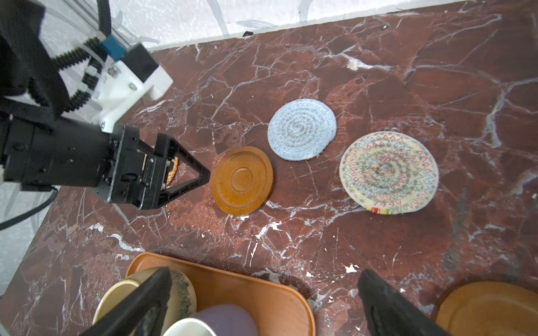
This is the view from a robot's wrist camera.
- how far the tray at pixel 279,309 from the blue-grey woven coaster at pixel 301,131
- Roughly 234 mm
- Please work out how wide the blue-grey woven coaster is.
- Roughly 104 mm
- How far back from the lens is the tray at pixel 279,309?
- Roughly 234 mm
